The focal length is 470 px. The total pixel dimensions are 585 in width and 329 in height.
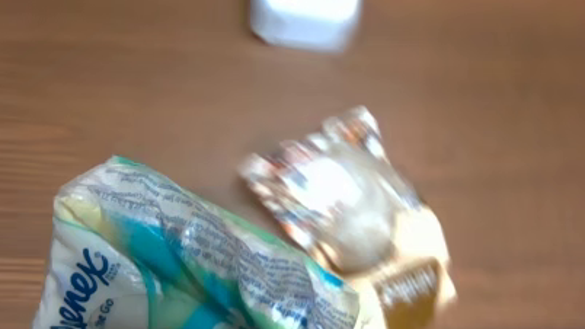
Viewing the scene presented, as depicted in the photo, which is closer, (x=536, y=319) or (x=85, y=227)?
(x=85, y=227)

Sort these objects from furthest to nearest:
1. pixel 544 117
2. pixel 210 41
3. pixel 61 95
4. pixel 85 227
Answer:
pixel 544 117
pixel 210 41
pixel 61 95
pixel 85 227

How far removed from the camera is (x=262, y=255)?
97 mm

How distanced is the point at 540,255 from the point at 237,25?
39.4cm

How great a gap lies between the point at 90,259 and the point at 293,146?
338mm

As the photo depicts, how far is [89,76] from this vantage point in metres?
0.453

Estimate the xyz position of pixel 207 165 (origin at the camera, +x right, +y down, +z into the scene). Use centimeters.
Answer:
(-8.0, 0.1, 45.1)

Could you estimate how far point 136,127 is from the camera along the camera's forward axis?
449 mm

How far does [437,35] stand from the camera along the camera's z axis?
52.8cm

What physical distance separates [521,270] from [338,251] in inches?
8.06

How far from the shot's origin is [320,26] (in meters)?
0.466

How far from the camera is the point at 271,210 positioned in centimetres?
41.0

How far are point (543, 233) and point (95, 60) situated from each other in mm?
486

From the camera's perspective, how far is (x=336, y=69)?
49.8 cm

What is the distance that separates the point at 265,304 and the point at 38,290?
39.1 centimetres

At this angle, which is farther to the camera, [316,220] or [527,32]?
[527,32]

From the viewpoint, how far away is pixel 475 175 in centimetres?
49.4

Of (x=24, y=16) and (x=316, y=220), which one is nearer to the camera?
(x=316, y=220)

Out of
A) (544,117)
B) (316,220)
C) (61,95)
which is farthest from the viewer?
(544,117)

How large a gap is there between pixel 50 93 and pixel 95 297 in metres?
0.400

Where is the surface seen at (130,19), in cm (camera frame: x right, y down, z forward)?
(-15.9, -14.2, 47.4)

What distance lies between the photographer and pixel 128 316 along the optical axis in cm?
10.1

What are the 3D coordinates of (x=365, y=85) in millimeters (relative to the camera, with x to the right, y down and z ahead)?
(77, -82, 499)
